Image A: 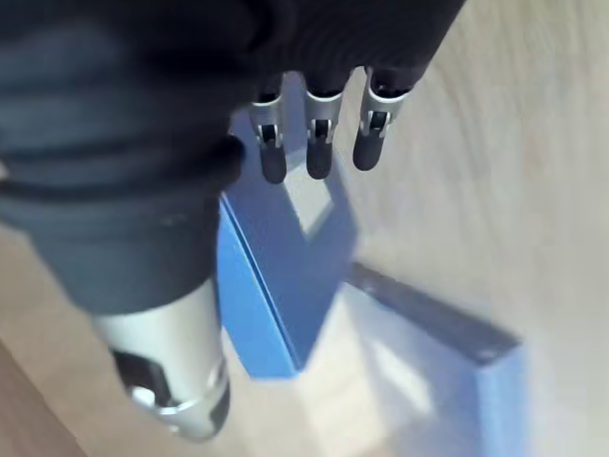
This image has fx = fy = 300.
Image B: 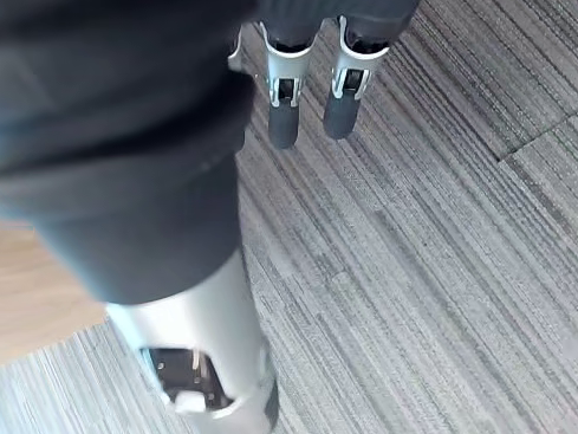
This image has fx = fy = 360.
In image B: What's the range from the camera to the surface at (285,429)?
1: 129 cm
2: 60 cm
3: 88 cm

3

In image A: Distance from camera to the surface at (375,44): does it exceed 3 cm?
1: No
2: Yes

2

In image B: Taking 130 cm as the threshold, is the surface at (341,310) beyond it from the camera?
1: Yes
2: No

2

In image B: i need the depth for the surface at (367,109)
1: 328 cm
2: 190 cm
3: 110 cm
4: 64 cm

4

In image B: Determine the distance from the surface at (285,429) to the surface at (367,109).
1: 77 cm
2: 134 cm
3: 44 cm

1

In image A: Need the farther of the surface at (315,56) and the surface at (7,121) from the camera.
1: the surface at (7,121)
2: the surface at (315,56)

2

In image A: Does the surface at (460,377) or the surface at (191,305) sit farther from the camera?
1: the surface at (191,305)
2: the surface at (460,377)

2

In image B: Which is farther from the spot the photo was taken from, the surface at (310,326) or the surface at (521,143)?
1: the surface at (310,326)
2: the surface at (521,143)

1

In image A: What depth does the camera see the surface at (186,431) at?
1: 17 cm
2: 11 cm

2

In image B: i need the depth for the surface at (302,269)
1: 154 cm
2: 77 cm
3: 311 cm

2

